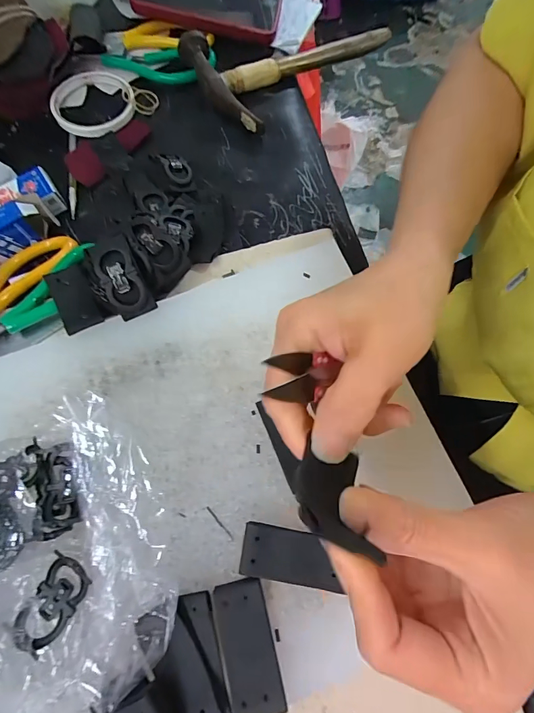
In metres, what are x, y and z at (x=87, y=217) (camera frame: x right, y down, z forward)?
(-0.177, -0.137, 0.370)

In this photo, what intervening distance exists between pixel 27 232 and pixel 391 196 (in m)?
1.268

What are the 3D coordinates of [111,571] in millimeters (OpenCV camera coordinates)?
(-90, 125, 217)

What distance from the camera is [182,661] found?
198mm

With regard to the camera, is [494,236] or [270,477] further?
[494,236]

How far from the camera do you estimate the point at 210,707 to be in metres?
0.189

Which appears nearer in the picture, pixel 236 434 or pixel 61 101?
pixel 236 434

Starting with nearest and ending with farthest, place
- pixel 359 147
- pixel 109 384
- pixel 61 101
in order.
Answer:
pixel 109 384
pixel 61 101
pixel 359 147

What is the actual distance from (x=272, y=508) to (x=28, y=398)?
18.3 centimetres

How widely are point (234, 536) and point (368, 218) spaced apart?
4.074 feet

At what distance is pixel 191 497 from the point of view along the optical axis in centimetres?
23.4

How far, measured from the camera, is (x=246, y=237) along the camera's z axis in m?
0.344

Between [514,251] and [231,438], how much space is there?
22.3cm

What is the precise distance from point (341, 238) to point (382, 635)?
301mm

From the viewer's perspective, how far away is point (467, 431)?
0.352 metres

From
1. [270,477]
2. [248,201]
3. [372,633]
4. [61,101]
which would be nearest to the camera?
[372,633]

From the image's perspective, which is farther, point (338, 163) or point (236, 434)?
point (338, 163)

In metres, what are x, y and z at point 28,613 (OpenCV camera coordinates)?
(-0.135, 0.145, 0.213)

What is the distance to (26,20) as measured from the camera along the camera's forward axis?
378 millimetres

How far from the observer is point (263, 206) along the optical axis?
0.356 meters

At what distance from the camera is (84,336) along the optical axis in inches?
10.72

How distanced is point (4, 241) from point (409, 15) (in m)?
2.355

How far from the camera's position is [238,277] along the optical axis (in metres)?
0.283
